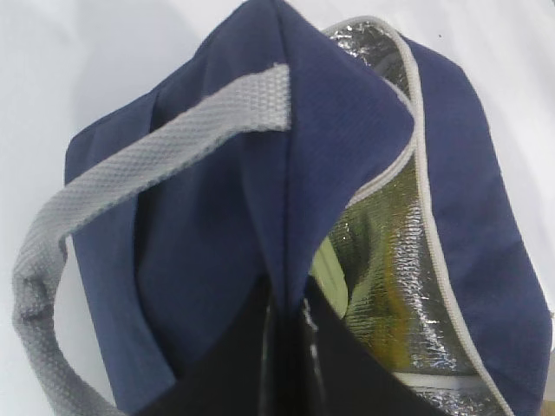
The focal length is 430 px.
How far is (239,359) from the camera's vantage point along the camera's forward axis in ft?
0.252

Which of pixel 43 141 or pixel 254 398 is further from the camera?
pixel 43 141

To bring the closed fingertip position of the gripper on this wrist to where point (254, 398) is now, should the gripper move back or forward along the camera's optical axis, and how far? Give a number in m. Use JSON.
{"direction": "back", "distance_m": 0.055}

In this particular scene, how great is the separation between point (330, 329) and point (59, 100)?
295mm

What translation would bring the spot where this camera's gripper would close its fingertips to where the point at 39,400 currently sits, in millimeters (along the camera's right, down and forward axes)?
(-149, 92, 144)

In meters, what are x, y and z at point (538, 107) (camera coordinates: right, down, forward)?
(0.371, -0.122, 0.610)

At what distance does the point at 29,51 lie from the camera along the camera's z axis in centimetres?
30.9

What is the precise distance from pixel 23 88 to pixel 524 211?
540 millimetres

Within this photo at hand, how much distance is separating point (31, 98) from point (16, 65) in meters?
0.026

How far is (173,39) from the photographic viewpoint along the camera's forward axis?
36.6cm

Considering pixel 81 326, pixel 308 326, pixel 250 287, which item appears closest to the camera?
pixel 308 326

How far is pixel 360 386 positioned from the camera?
68 mm

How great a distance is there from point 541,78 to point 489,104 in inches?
5.86

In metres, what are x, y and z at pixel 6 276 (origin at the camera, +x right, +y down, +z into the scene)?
(-0.172, 0.052, 0.273)

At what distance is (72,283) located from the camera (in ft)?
0.949

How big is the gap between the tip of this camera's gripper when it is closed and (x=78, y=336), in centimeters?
21.9

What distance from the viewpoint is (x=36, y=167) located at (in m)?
0.293

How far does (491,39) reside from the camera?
0.602 metres

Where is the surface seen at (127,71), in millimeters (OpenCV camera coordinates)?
(-118, -97, 340)

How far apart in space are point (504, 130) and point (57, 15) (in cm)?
51.7

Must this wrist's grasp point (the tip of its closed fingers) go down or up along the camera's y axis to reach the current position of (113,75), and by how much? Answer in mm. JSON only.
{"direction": "up", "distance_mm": 127}

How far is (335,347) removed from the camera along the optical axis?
80 millimetres

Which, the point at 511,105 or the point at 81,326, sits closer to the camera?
the point at 81,326

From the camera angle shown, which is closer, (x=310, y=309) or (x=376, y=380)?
(x=376, y=380)

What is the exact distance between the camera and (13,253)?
0.912 ft

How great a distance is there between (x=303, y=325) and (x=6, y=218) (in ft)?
0.868

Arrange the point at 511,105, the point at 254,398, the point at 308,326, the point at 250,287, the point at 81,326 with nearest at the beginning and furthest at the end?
the point at 254,398, the point at 308,326, the point at 250,287, the point at 81,326, the point at 511,105
